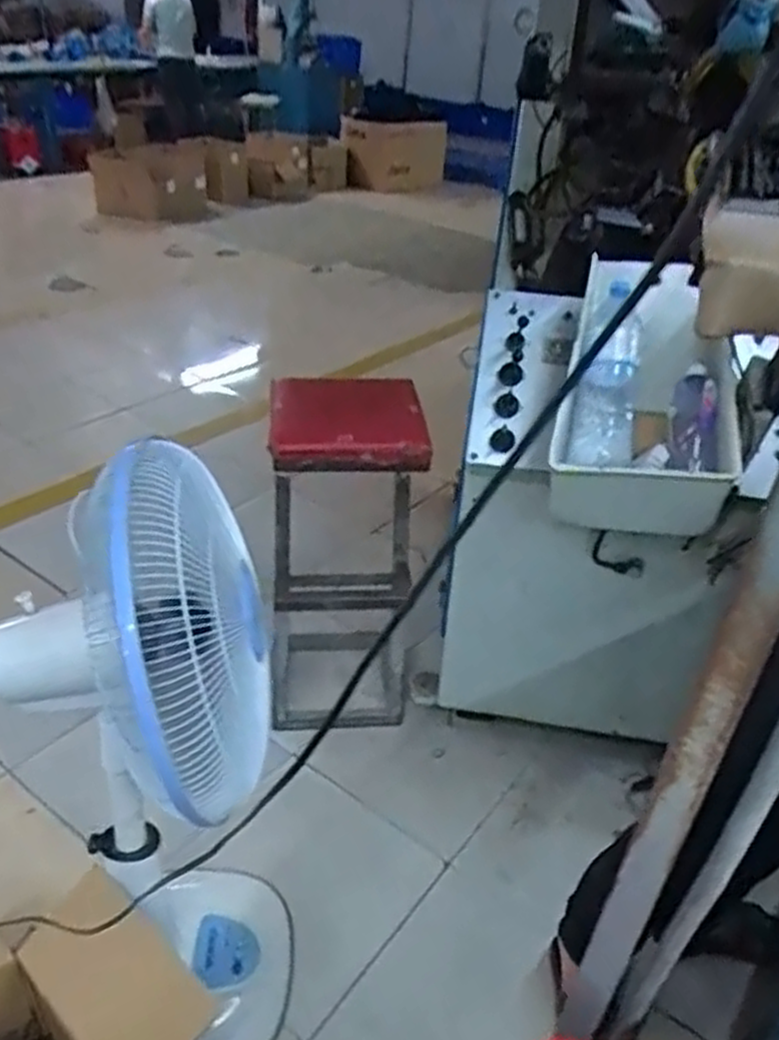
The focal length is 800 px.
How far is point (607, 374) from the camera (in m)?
1.18
